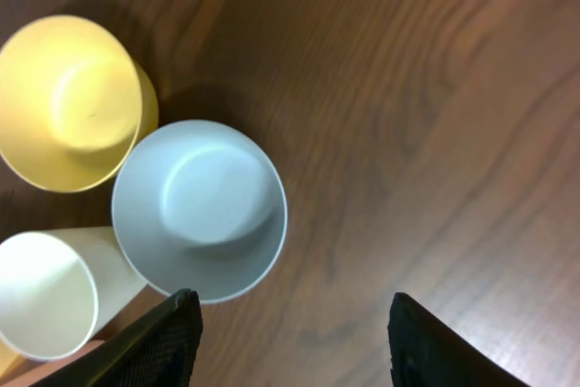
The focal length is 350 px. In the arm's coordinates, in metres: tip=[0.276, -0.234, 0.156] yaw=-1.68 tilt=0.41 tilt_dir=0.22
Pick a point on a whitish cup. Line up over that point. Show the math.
Whitish cup: at (60, 280)
Spot straight below the gripper: (322, 230)
Offset right in the image ≈ -0.192 m
Offset up in the image ≈ -0.038 m
Image right, in the arm's axes = (cos(yaw), sin(yaw)) = (cos(-1.68), sin(-1.68)) = (-0.109, -0.994)
Image up, in the arm's axes = (-sin(yaw), cos(yaw)) = (0.994, -0.109)
Move = offset right × image right + offset up × image up = -0.192 × (-0.109, -0.994) + (-0.038) × (0.994, -0.109) = (-0.017, 0.195) m
New position = tip + move = (0.276, -0.234) + (-0.017, 0.195) = (0.259, -0.039) m
Length of the move = √((-0.017)² + 0.195²) = 0.196 m
Already lined up (within 0.02 m)? 0.196 ≥ 0.02, so no
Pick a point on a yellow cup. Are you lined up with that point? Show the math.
Yellow cup: at (72, 98)
Spot straight below the gripper: (322, 230)
Offset right in the image ≈ -0.205 m
Offset up in the image ≈ 0.102 m
Image right, in the arm's axes = (cos(yaw), sin(yaw)) = (cos(-1.68), sin(-1.68)) = (-0.109, -0.994)
Image up, in the arm's axes = (-sin(yaw), cos(yaw)) = (0.994, -0.109)
Move = offset right × image right + offset up × image up = -0.205 × (-0.109, -0.994) + 0.102 × (0.994, -0.109) = (0.124, 0.193) m
New position = tip + move = (0.276, -0.234) + (0.124, 0.193) = (0.400, -0.041) m
Length of the move = √(0.124² + 0.193²) = 0.229 m
Lined up (within 0.02 m)? 0.229 ≥ 0.02, so no
